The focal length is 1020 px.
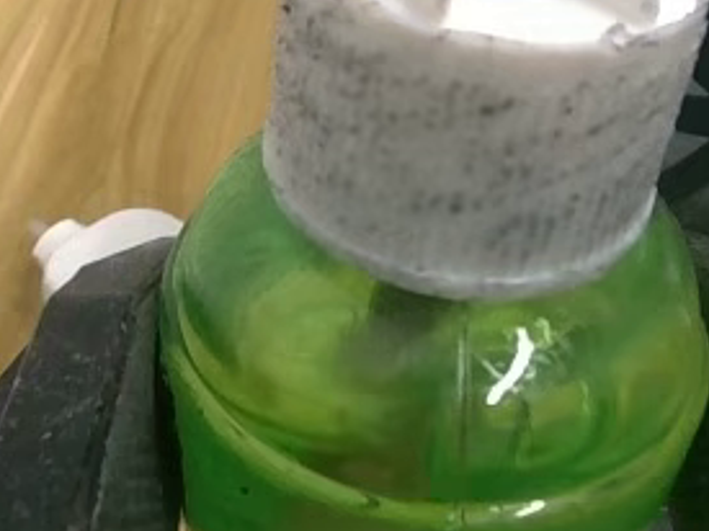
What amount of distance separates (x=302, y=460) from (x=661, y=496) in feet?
0.09

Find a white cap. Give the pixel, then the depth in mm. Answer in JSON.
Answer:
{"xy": [496, 63], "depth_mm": 55}

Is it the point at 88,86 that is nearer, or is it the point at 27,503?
the point at 27,503

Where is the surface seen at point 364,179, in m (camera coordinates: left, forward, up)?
(-0.001, 0.060, 0.005)

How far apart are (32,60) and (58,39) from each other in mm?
23

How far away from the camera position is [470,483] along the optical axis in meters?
0.07

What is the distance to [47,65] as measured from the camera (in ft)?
1.60

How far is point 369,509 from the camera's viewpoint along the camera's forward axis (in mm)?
67

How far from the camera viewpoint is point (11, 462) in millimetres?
63

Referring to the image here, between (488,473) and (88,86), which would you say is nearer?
(488,473)

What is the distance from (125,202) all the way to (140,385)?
0.36 m

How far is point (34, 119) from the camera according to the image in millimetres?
456

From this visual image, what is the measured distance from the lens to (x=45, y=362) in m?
0.07

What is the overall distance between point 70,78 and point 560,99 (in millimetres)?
458

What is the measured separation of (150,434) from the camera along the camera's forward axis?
73 millimetres

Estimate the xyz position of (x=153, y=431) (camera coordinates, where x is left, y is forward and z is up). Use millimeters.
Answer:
(15, 74, -12)

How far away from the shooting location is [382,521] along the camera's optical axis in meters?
0.07
